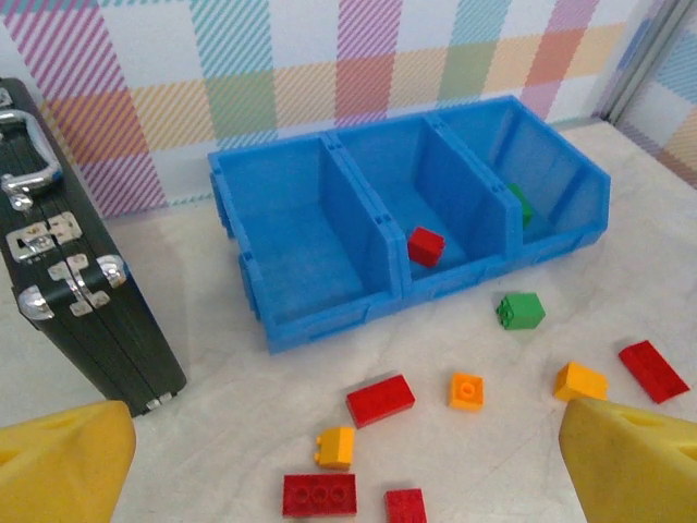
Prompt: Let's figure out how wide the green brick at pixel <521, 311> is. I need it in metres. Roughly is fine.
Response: 0.05

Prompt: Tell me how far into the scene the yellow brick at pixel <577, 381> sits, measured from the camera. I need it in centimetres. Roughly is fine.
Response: 44

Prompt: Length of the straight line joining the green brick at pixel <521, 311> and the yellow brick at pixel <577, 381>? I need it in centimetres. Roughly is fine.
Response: 9

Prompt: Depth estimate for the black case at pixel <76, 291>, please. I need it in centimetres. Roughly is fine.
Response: 27

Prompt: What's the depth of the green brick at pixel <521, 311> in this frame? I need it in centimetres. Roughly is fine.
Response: 49

